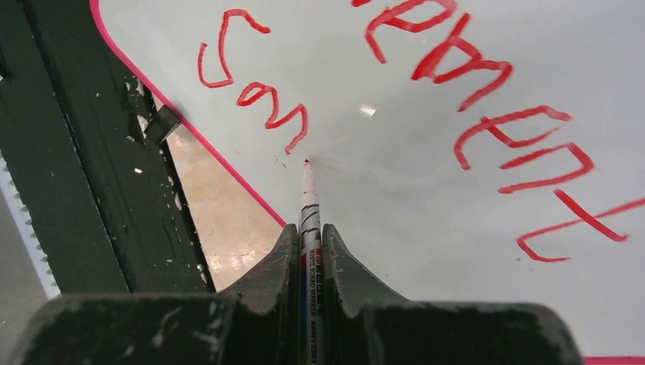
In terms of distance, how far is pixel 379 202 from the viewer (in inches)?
7.17

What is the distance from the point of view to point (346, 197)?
192mm

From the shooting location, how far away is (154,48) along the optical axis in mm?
196

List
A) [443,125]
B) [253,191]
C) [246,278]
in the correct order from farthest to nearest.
[253,191] → [443,125] → [246,278]

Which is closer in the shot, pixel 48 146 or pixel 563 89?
pixel 563 89

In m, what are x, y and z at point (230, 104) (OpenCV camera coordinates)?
(-0.054, -0.047, 0.193)

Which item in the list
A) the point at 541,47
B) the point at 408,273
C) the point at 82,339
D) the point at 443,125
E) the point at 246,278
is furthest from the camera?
the point at 408,273

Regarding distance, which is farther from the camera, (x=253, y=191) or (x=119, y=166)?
(x=119, y=166)

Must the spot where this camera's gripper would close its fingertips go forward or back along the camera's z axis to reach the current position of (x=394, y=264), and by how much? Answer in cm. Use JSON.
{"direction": "forward", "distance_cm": 5.8}

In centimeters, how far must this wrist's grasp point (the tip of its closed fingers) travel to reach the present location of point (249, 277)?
6.4

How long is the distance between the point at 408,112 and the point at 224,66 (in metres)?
0.103

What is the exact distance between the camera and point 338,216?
205 mm

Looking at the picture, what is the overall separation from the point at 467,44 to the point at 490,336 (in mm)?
119

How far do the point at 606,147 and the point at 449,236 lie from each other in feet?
0.252

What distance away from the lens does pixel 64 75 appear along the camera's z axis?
0.247 meters

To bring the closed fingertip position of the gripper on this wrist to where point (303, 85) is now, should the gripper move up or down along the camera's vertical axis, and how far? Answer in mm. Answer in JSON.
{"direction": "up", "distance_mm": 69}

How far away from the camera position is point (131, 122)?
0.256 metres

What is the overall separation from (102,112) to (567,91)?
294 mm

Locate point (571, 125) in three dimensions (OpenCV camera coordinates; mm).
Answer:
(93, -22, 122)

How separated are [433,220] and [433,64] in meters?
0.079

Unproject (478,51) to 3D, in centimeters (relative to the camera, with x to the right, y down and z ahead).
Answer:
(5.8, -5.0, 12.2)

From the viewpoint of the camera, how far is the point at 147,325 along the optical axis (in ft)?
0.106

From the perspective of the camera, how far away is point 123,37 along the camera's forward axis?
204mm

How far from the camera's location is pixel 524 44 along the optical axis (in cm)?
11.4

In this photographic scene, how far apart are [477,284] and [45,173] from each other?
12.51 inches

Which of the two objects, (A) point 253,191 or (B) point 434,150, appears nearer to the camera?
(B) point 434,150

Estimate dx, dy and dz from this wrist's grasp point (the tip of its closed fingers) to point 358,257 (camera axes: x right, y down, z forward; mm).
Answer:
(28, 28, 71)
